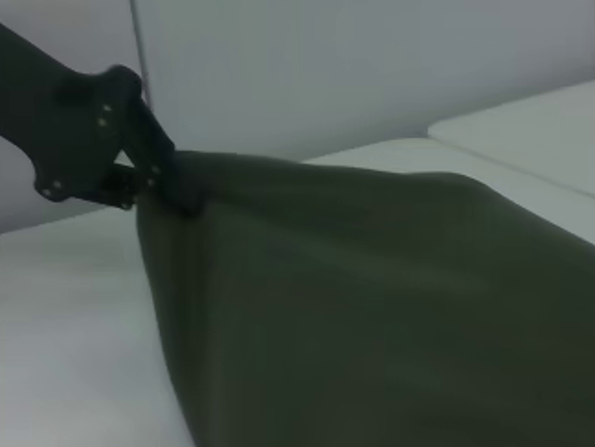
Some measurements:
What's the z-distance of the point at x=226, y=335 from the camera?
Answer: 51.5 centimetres
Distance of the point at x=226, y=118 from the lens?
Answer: 80.5 centimetres
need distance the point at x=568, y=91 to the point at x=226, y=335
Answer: 49.3 centimetres
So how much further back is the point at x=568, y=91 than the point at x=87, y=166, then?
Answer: 34.8 centimetres
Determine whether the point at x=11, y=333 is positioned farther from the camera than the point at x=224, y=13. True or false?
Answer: False
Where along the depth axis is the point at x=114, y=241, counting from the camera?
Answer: 69.8 centimetres
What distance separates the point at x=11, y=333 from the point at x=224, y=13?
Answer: 30.1 centimetres
